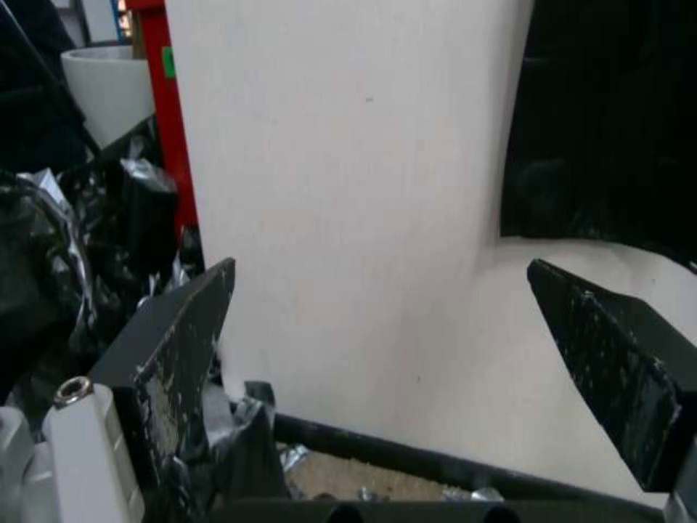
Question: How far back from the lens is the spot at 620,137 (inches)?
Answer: Roughly 14.0in.

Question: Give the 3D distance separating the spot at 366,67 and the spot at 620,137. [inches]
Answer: Roughly 10.8in.

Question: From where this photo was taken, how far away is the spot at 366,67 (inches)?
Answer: Roughly 16.4in.

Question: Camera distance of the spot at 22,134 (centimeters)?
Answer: Roughly 69.2cm.

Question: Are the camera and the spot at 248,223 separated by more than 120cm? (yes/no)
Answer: No.

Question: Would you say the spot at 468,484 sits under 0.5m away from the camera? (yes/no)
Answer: No.

